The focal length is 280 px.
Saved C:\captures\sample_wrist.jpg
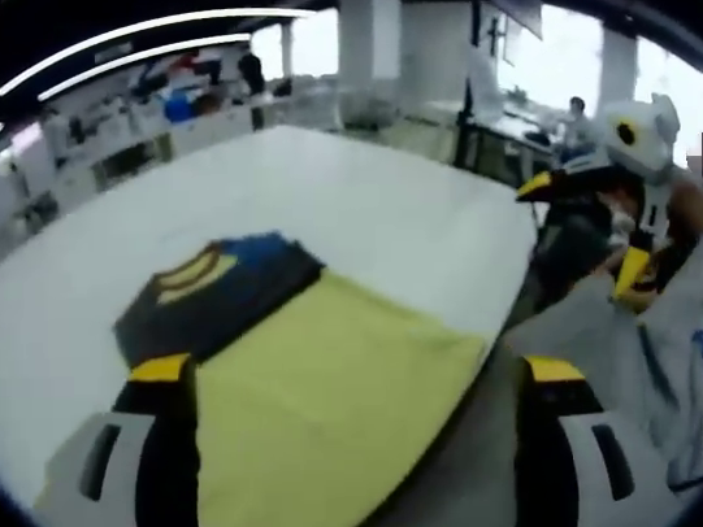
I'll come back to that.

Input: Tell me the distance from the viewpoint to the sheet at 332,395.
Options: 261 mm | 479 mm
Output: 261 mm
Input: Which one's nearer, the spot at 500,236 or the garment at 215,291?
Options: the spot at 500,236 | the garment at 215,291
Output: the garment at 215,291
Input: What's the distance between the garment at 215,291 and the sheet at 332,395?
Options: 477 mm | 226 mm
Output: 226 mm
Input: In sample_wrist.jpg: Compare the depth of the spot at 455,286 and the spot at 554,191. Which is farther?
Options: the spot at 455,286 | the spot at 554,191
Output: the spot at 455,286
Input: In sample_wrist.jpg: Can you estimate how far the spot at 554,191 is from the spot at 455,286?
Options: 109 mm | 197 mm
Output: 197 mm
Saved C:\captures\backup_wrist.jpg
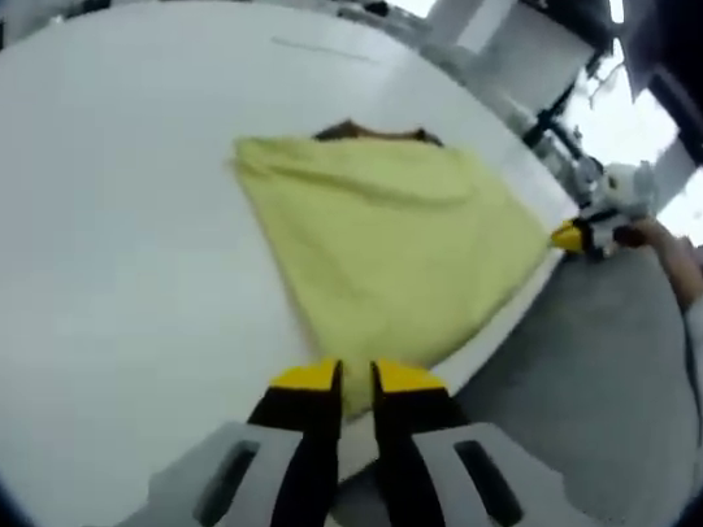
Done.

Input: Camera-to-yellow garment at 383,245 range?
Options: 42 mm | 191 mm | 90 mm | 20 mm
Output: 191 mm
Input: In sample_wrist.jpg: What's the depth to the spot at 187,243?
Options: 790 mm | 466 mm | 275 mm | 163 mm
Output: 466 mm
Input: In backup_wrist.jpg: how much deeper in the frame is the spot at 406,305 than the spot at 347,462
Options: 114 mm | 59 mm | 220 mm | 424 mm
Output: 59 mm
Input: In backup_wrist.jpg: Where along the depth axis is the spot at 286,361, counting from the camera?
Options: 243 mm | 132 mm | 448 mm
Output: 132 mm
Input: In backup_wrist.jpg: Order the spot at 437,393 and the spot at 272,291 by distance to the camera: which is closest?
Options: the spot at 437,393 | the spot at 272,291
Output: the spot at 437,393
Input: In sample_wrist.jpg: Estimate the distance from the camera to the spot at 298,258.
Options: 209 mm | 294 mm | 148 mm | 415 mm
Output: 415 mm
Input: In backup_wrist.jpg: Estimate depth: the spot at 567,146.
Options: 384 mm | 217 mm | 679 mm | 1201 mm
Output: 679 mm
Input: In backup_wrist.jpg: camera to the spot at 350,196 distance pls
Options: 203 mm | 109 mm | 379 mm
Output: 203 mm
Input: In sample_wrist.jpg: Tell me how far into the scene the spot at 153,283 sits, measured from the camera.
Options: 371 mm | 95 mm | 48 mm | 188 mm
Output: 371 mm
